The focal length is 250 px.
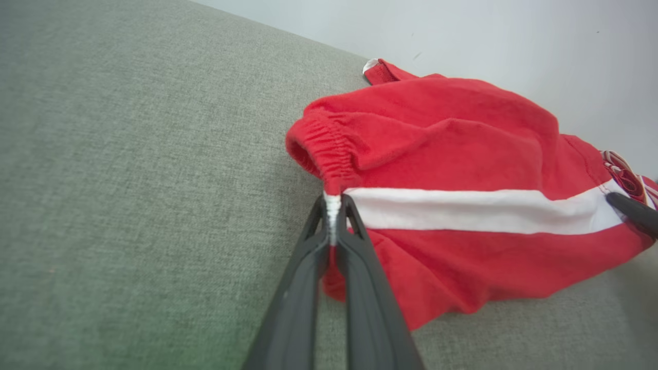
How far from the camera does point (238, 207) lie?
4.59 inches

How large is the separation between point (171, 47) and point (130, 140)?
0.104 m

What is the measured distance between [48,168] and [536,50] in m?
0.780

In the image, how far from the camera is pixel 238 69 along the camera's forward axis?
18.8 centimetres

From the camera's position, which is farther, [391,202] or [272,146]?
[272,146]

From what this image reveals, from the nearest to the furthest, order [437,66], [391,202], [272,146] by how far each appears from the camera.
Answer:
[391,202]
[272,146]
[437,66]

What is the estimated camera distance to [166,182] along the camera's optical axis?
11.3 cm

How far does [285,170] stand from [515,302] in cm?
15.2

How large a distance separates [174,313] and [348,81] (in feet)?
0.714

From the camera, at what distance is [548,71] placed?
56.6cm

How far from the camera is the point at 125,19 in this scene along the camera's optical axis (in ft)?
0.635

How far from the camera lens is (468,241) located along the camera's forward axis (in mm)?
132

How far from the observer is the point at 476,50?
523mm

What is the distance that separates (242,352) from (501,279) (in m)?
0.130

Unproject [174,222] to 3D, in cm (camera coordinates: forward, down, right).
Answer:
(10.4, 1.8, -6.3)

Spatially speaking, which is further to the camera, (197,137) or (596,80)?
(596,80)

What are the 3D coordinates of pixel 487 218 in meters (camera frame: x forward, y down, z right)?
(0.139, 0.022, 0.090)

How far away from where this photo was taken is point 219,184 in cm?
12.0

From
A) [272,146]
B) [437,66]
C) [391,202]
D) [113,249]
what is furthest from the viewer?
[437,66]

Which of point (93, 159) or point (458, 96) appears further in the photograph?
point (458, 96)

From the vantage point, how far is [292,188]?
0.433 ft

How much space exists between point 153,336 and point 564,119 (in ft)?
3.115

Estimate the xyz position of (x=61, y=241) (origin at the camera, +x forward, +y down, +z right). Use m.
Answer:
(0.087, 0.023, -0.096)
